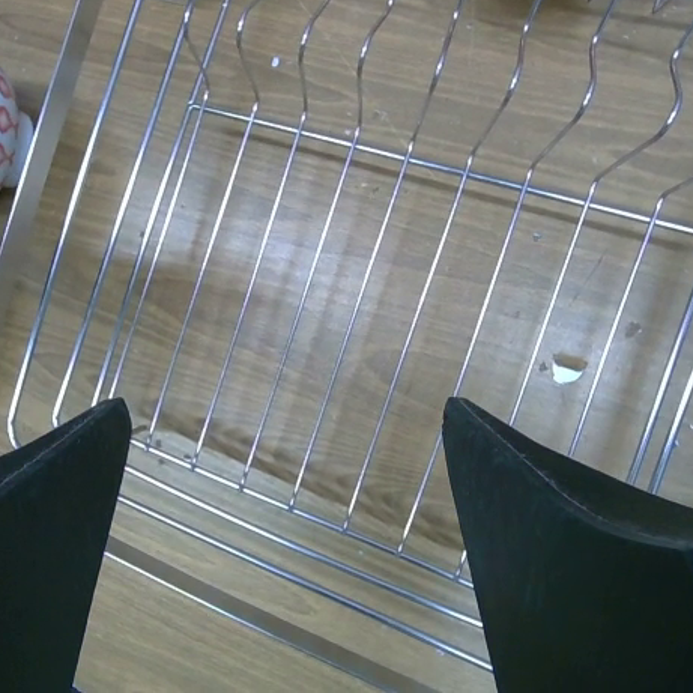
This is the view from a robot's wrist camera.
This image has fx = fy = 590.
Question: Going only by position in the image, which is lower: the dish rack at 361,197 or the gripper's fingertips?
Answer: the gripper's fingertips

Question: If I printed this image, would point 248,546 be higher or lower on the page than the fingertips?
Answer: lower

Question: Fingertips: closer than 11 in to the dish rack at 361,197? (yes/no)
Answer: yes

